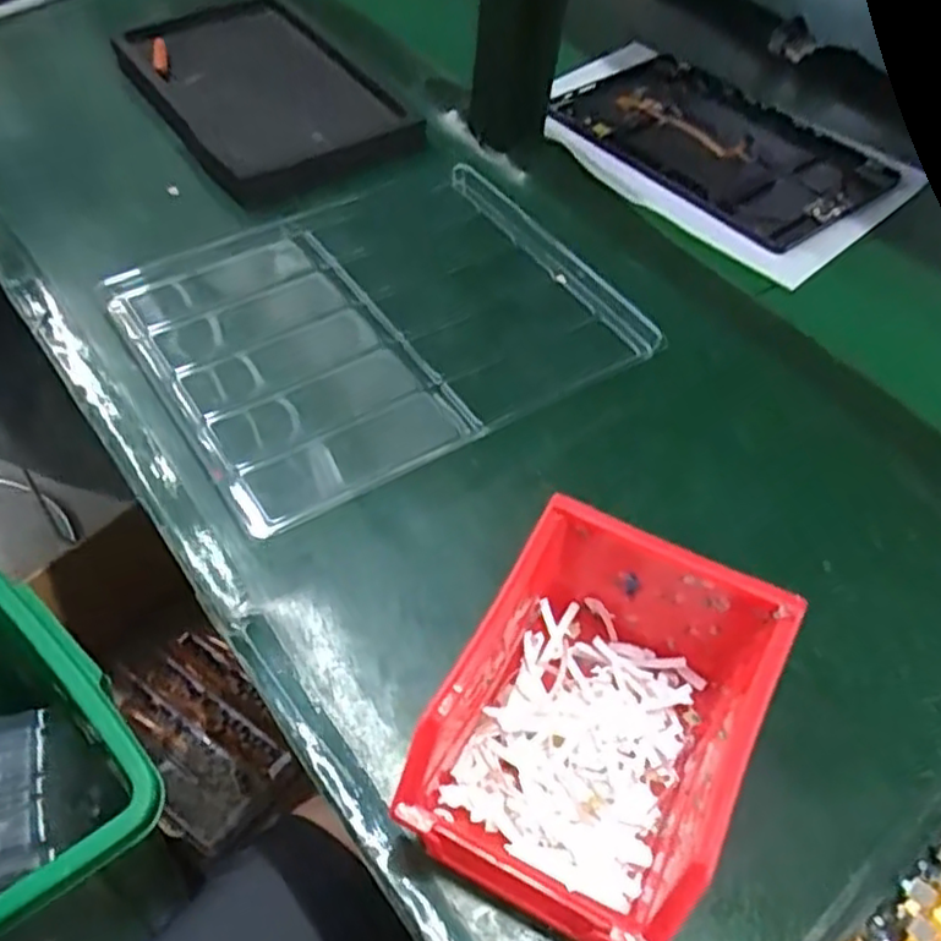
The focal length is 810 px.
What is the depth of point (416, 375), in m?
0.483
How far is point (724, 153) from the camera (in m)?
0.640
